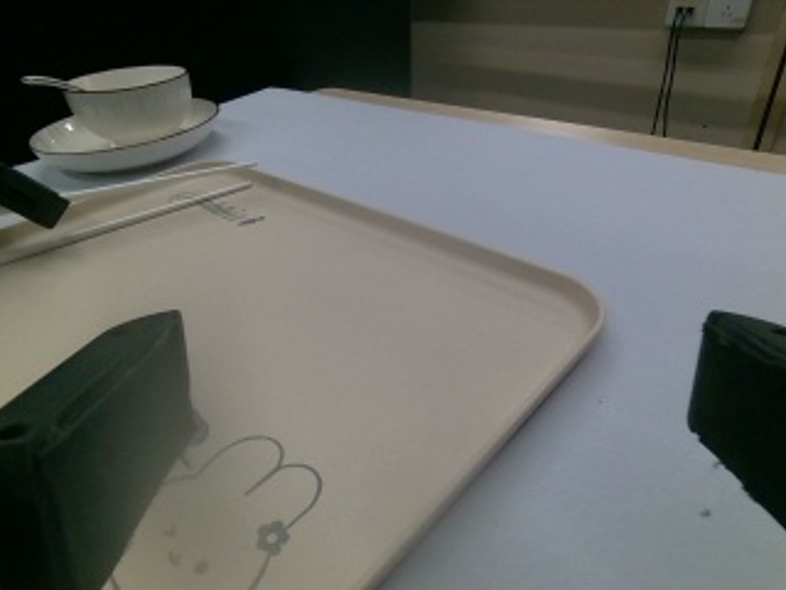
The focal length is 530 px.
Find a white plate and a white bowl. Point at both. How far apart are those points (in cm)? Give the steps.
White plate: pixel (70, 148), depth ≈ 49.6 cm
White bowl: pixel (131, 106), depth ≈ 47.0 cm
Gap in the image plane ≈ 7.7 cm
Depth gap = 49.6 − 47.0 = 2.6 cm
Straight-line distance = √(gap in the image plane² + depth gap²) = √(7.7² + 2.6²) = 8.1 cm
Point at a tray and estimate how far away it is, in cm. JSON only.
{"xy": [384, 338], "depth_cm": 25.8}
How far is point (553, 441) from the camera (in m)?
0.203
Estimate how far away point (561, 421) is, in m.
0.211
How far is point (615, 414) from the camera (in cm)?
21.1
